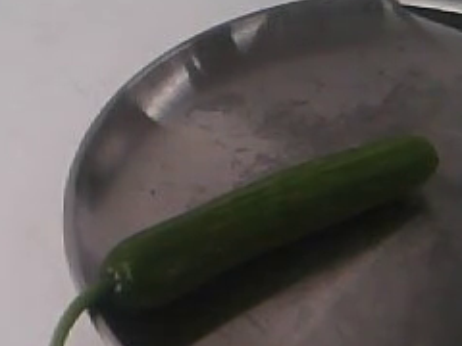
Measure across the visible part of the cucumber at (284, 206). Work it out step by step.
Actual size ≈ 14.4 cm
Edges: (57, 325), (419, 137)
Size in the image = sqrt((419 - 57)^2 + (325 - 137)^2) = 408 px
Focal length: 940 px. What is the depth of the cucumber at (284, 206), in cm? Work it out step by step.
Distance from the camera = focal length * actual size / size in the image = 940 * 14.4 / 408 = 33.2 cm
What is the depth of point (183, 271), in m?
0.29
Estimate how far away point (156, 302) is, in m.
0.30
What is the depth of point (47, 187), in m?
0.36
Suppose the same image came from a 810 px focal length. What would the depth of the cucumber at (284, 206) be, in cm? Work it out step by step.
Distance from the camera = focal length * actual size / size in the image = 810 * 14.4 / 408 = 28.6 cm
